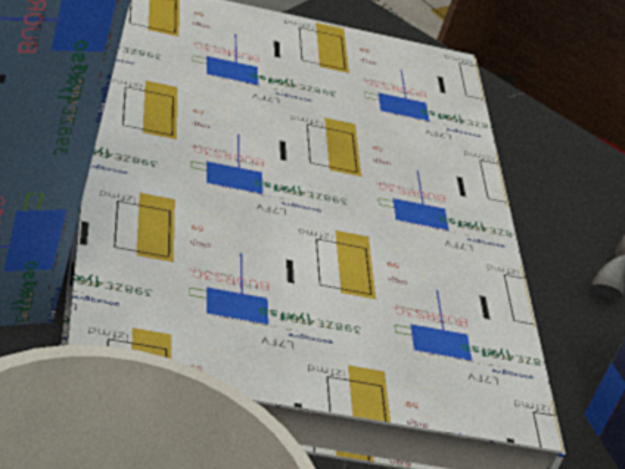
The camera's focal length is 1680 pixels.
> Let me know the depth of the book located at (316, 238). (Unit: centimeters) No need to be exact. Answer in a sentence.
The book located at (316, 238) lies at roughly 52cm from the camera.
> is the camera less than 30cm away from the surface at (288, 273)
no
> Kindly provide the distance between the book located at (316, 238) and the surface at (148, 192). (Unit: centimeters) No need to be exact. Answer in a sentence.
Between the book located at (316, 238) and the surface at (148, 192), the distance is 5cm.
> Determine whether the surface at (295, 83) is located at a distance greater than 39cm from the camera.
yes
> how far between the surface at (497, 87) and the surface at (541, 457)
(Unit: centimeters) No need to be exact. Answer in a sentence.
In the real scene, the surface at (497, 87) and the surface at (541, 457) are separated by 22cm, point to point.
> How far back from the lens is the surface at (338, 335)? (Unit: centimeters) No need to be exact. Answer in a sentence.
The distance between the camera and the surface at (338, 335) comes out to 49cm.
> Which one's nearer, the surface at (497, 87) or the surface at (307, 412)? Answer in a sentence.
Checking the surface at (497, 87) against the surface at (307, 412), the one with less depth is the surface at (307, 412).
